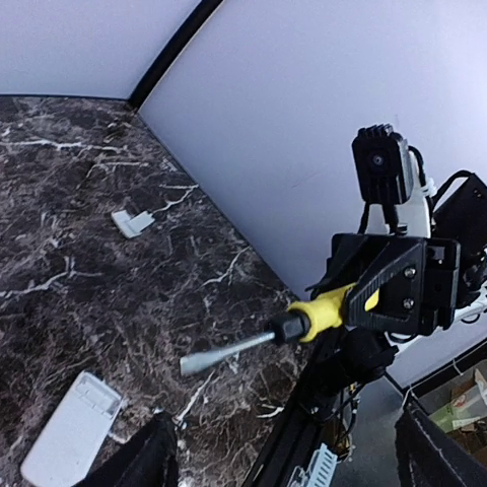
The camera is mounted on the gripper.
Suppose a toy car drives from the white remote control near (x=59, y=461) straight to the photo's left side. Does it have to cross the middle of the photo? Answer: No.
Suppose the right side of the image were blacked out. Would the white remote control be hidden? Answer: No.
